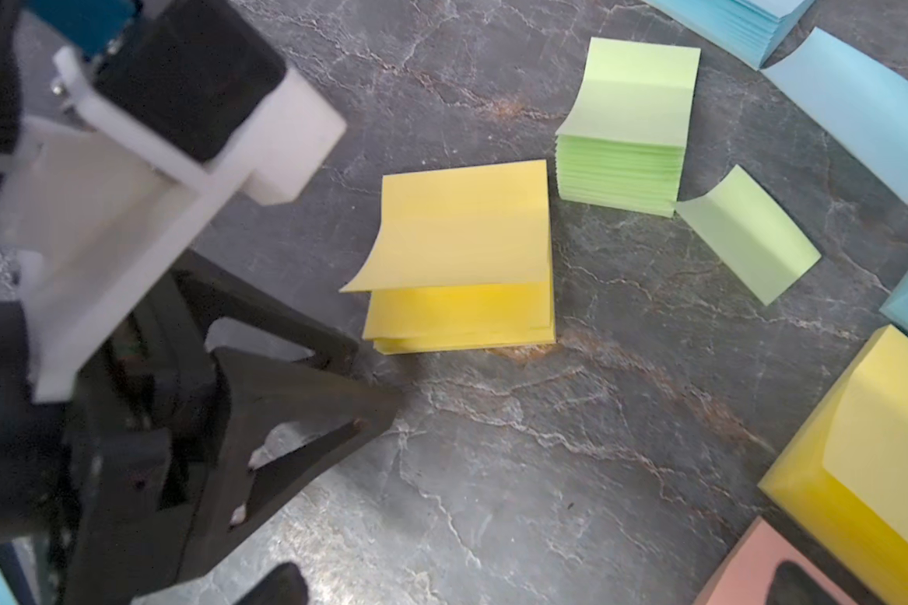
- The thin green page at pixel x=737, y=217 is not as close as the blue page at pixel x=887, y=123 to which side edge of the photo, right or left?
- Right
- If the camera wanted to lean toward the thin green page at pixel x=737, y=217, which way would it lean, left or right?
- Right
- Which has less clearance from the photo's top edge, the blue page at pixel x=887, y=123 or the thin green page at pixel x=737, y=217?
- The blue page
